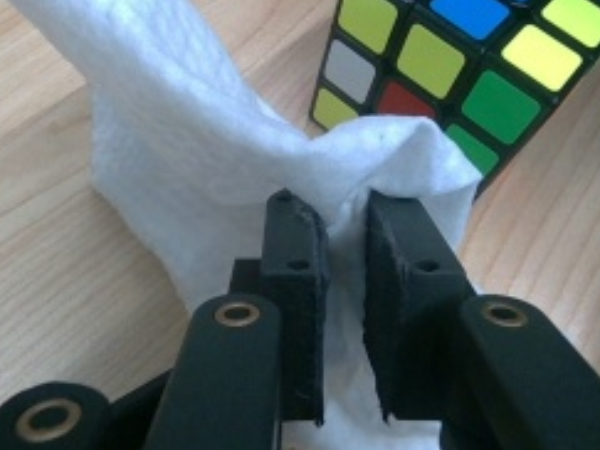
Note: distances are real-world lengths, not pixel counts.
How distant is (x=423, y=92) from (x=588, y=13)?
0.038 meters

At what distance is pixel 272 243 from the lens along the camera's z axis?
0.230 ft

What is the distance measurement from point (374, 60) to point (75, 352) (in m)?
0.100

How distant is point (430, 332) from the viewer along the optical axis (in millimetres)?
64

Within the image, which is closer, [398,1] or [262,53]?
[398,1]

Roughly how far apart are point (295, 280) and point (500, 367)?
0.080 feet

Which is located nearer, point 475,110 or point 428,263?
point 428,263

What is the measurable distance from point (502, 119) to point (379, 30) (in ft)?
0.114

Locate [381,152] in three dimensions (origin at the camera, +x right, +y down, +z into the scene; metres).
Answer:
(0.011, -0.010, 0.075)

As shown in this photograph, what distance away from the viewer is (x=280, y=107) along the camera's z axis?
0.551ft

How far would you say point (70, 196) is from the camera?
0.473ft

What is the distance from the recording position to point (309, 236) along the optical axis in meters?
0.072

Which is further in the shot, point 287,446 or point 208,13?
point 208,13

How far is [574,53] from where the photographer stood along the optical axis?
0.111 meters

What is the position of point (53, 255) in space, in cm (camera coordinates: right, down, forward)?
(-6.3, 0.8, 13.6)

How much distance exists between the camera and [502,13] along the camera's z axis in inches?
4.51

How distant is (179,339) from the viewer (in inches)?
5.20

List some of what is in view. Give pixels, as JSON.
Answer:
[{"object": "crumpled white wipe", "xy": [174, 124]}]
